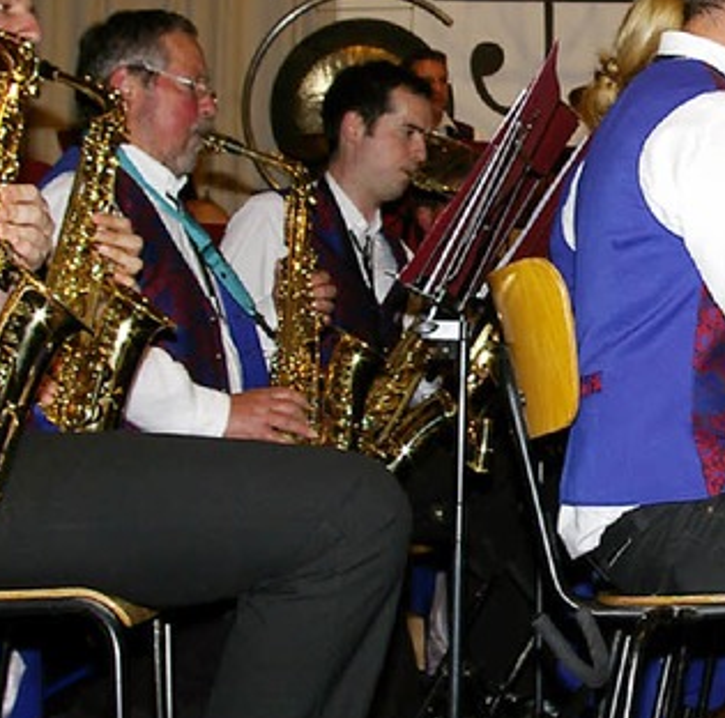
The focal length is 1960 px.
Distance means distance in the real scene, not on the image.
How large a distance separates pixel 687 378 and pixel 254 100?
17.4 feet

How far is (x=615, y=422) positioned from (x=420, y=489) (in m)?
1.80

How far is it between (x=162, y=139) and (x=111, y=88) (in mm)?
311

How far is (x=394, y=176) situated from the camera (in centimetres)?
523

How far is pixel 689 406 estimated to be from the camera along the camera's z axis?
263 cm

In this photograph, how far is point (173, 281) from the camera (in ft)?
12.7

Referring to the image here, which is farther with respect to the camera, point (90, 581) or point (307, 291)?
point (307, 291)

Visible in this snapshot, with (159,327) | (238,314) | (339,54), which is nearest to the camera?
(159,327)

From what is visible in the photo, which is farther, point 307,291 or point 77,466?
point 307,291

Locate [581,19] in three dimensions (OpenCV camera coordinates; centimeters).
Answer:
(88, -136, 785)

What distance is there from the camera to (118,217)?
3.40 metres

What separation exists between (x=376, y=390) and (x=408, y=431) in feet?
0.55

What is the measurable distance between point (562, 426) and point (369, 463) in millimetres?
264

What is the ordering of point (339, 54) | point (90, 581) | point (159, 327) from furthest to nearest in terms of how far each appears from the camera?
point (339, 54), point (159, 327), point (90, 581)

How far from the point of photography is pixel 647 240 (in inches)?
105

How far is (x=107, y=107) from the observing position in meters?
3.65

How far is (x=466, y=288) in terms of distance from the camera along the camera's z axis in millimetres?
3002

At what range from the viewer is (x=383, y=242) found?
17.5ft

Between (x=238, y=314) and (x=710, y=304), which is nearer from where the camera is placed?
(x=710, y=304)

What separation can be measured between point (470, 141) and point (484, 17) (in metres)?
2.29

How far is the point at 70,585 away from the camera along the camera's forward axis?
2497 mm

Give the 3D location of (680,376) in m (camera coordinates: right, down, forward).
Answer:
(0.43, 0.02, 2.64)

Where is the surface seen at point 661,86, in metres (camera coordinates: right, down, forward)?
(0.42, -0.39, 2.76)
